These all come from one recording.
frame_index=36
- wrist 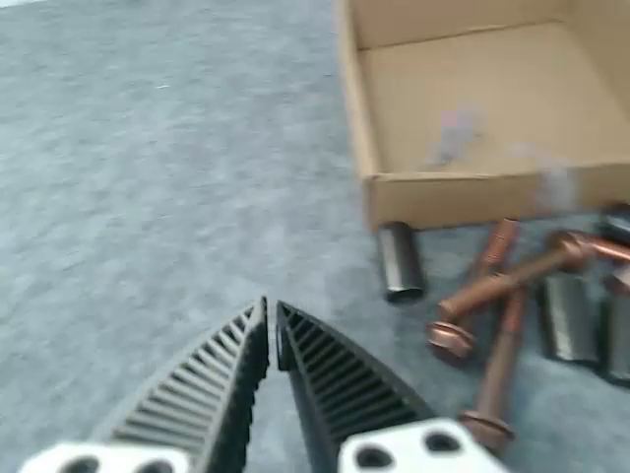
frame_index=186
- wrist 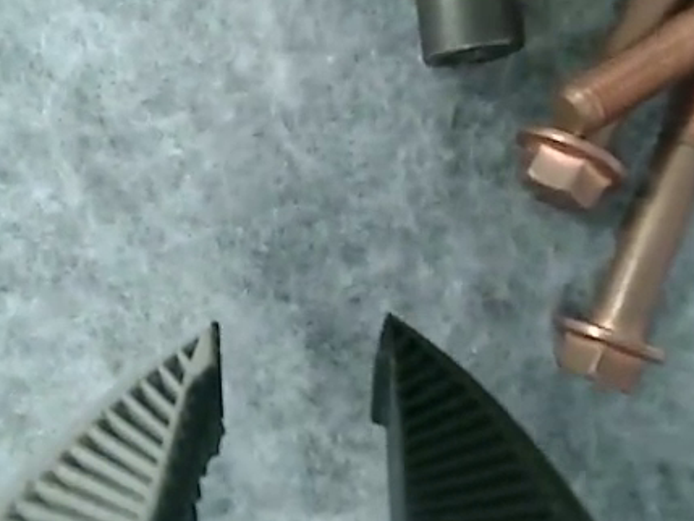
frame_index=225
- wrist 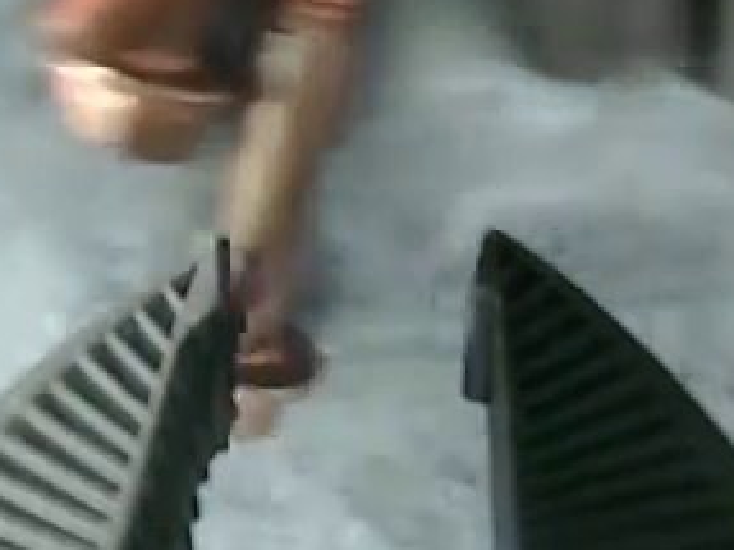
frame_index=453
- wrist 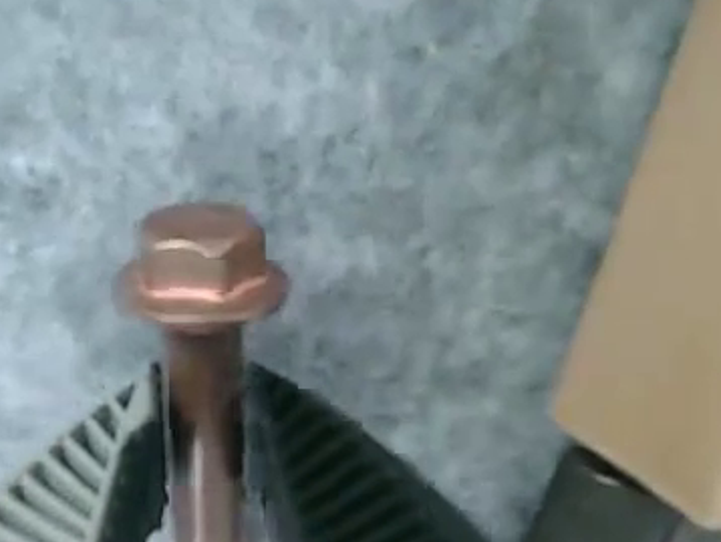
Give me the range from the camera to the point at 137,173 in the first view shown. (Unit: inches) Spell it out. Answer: Ten inches.
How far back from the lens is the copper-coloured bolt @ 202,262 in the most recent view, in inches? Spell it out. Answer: Four inches.
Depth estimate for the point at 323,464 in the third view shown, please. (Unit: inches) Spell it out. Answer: Six inches.
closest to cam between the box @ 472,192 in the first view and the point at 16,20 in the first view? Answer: The box @ 472,192 in the first view.
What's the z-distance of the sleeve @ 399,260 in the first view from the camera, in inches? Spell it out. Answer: Seven inches.
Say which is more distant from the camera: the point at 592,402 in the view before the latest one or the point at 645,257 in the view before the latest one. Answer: The point at 645,257 in the view before the latest one.
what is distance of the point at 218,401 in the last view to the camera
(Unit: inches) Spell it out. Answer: Four inches.
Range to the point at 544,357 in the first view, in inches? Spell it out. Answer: Seven inches.
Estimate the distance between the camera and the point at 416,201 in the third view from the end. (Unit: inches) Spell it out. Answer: Six inches.
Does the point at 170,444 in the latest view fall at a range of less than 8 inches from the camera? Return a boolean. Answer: True
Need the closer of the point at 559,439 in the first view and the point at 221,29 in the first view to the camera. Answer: The point at 559,439 in the first view.
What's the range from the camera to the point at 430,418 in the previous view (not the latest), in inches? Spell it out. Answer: Five inches.
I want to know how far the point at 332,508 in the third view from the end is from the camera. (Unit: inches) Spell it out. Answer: Six inches.
